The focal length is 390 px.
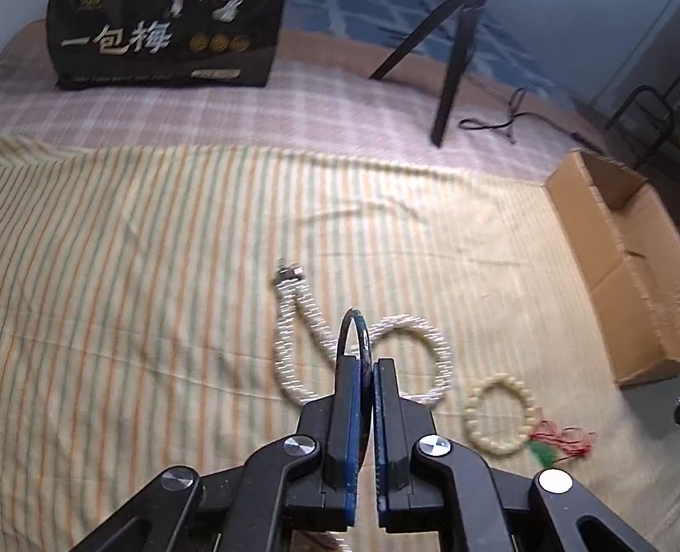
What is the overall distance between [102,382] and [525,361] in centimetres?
28.3

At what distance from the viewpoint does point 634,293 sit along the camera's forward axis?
26.8 centimetres

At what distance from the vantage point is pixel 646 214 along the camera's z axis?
39.7 centimetres

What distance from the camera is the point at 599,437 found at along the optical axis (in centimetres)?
24.7

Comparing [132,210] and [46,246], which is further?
[132,210]

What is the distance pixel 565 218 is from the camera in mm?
367

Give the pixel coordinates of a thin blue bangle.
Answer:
[353, 327]

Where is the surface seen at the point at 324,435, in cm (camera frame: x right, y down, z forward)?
(-0.4, 3.5, 8.0)

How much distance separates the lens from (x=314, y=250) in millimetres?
269

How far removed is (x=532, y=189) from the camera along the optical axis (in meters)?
0.394

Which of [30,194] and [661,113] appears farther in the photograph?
[661,113]

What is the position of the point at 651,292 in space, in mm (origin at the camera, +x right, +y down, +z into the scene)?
(377, 22, 364)

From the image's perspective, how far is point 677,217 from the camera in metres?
1.376

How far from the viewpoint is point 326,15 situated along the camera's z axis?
0.551 metres

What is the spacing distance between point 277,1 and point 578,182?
0.350 m

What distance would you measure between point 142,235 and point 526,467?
0.302 meters

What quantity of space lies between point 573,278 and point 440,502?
0.344m

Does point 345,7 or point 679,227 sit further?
point 679,227
